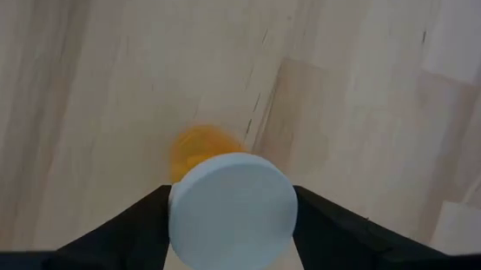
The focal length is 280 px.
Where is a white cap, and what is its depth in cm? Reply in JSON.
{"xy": [233, 198], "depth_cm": 8.8}
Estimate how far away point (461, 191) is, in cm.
19.4
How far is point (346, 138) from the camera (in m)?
0.177
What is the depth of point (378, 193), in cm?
18.5
